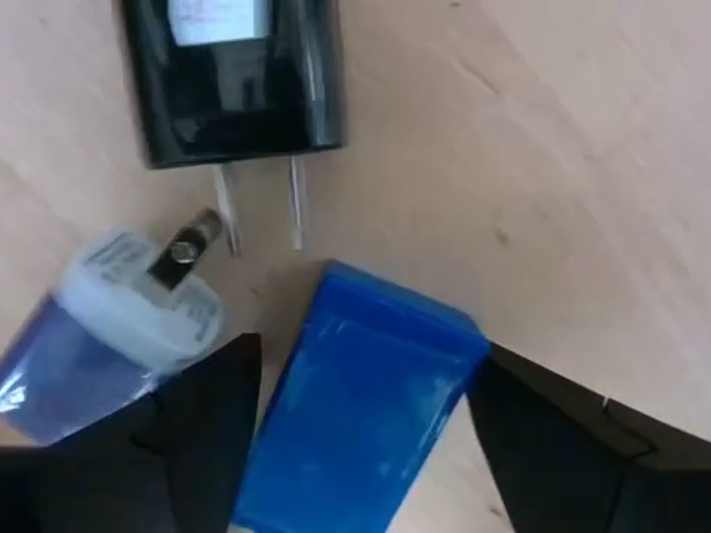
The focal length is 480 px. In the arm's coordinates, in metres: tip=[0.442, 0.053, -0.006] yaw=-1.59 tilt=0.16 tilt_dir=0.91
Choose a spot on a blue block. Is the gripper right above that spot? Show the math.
Blue block: at (390, 353)
Spot straight below the gripper: (361, 354)
Offset right in the image ≈ 0.006 m
Offset up in the image ≈ 0.007 m
Image right, in the arm's axes = (cos(yaw), sin(yaw)) = (cos(-1.59), sin(-1.59)) = (-0.019, -1.000)
Image up, in the arm's axes = (-sin(yaw), cos(yaw)) = (1.000, -0.019)
Move = offset right · image right + offset up · image up = 0.006 · (-0.019, -1.000) + 0.007 · (1.000, -0.019) = (0.007, -0.006) m
Target = tip + move = (0.442, 0.053) + (0.007, -0.006) = (0.449, 0.047) m
Distance to move = √(0.007² + (-0.006)²) = 0.009 m
Lined up (within 0.02 m)? 0.009 < 0.02, so yes
